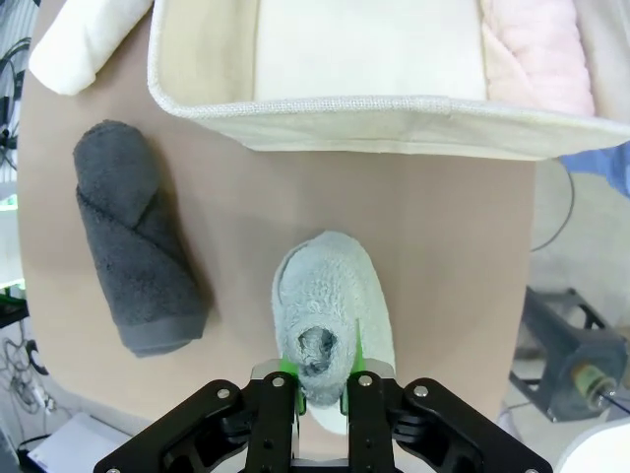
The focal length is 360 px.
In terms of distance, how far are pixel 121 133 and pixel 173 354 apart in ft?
0.748

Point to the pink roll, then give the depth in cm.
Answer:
(536,54), 17.8 cm

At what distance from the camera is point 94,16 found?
23.3 centimetres

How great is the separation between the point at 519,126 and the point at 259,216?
8.72 inches

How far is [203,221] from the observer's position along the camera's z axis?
1.044 feet

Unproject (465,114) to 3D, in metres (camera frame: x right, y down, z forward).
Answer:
(0.065, -0.057, 0.142)

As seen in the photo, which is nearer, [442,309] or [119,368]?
[442,309]

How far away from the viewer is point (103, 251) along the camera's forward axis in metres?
0.255

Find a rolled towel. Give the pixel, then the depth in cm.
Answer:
(330, 290), 13.7 cm

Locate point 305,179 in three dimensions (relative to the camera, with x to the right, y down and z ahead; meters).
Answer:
(-0.009, -0.055, 0.298)

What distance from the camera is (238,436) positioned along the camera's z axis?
0.336 feet

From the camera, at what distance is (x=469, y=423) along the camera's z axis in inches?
3.31

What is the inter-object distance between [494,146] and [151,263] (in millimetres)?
269

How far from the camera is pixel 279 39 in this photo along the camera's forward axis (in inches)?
10.85

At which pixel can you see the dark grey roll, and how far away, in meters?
(133, 256), 0.258 meters

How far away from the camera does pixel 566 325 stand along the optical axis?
2.776ft

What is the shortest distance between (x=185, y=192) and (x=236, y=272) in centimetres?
8.9

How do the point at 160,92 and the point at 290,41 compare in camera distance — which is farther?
the point at 290,41

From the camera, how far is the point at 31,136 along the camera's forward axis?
0.341 meters
